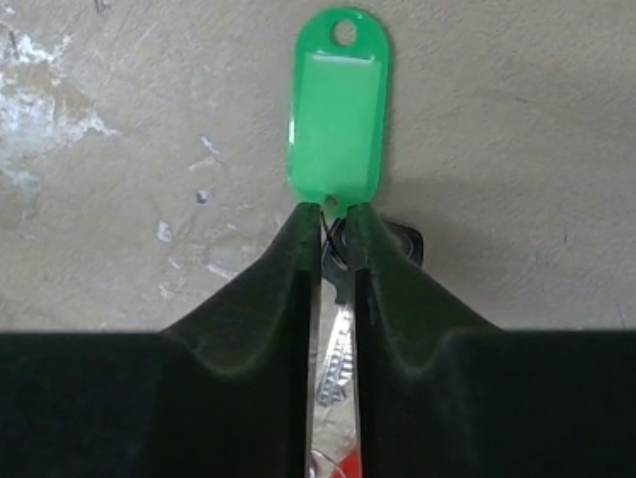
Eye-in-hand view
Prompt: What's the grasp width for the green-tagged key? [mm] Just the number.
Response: 22

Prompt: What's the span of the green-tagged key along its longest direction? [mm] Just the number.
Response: 48

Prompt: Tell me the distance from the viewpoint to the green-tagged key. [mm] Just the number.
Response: 154

